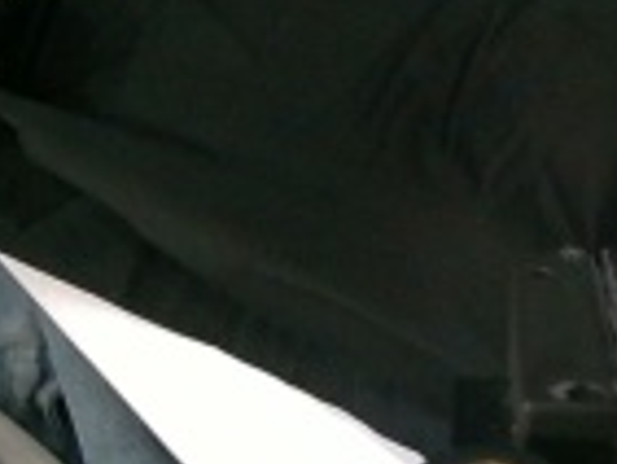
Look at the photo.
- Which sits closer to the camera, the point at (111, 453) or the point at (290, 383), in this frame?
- The point at (290, 383)
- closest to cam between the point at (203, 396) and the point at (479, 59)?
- The point at (479, 59)
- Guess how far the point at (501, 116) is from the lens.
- 5.9 in
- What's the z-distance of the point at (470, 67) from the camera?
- 6.3 in
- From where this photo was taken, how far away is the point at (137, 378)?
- 7.8 in
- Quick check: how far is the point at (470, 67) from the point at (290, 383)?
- 2.5 in
